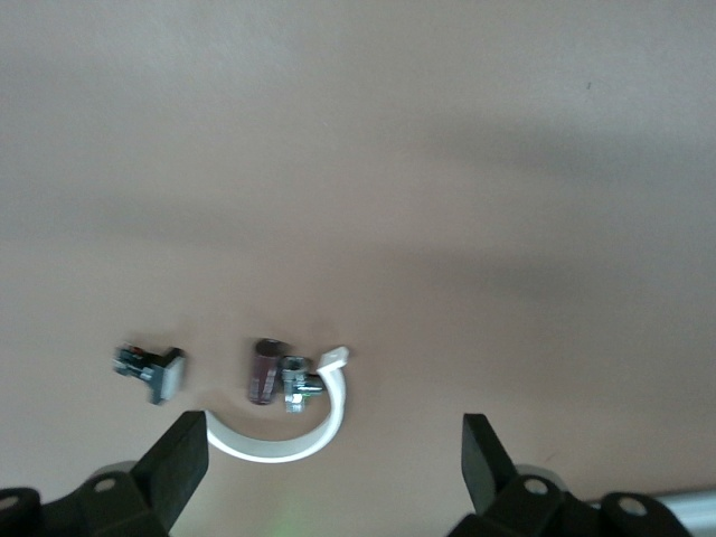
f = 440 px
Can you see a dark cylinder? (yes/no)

Yes

